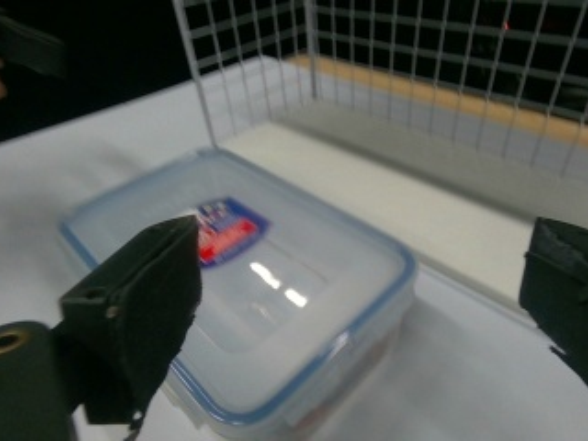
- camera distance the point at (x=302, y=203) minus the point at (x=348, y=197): -3.6 inches
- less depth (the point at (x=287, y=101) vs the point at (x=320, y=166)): the point at (x=320, y=166)
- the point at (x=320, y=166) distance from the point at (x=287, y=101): 6.9 inches
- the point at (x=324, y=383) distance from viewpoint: 6.4 inches
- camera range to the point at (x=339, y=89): 20.3 inches
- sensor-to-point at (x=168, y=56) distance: 25.2 inches
